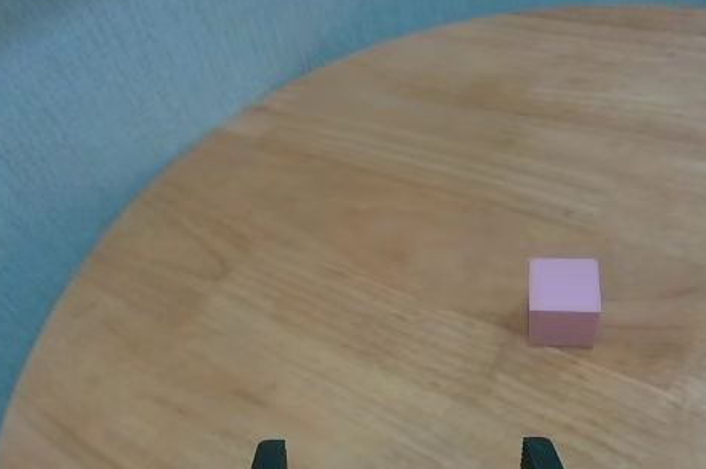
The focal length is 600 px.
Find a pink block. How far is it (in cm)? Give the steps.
Position in the image: (564, 285)
Opposite edges: (564, 259), (564, 346)
Apparent size = 346 - 259 = 87 px
Actual size ≈ 4.1 cm
Distance = focal length × actual size / apparent size = 600 × 4.1 / 87 = 28.3 cm
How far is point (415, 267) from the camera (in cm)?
33.1
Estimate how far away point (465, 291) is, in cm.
31.5
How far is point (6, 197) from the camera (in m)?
0.370
